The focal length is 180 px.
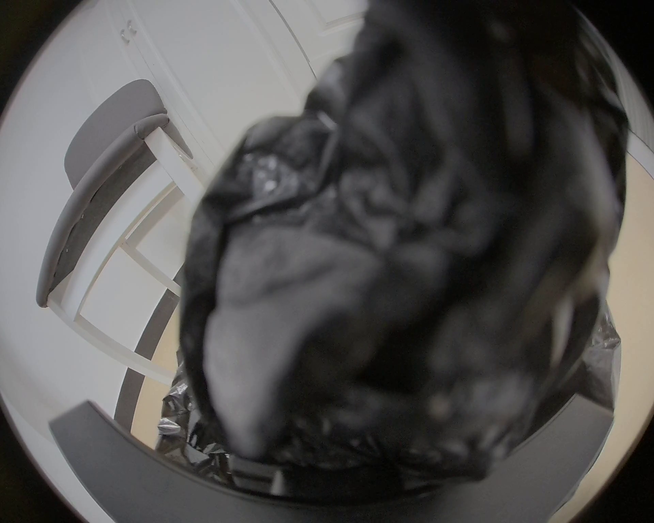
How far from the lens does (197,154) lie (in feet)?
1.445

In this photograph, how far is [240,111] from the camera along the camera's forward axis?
352 millimetres

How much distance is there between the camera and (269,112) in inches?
14.11

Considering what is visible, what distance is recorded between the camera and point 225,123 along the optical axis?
374 millimetres

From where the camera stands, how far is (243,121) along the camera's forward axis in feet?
1.225

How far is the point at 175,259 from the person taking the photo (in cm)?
80.0

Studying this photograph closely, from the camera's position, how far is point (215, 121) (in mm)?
368
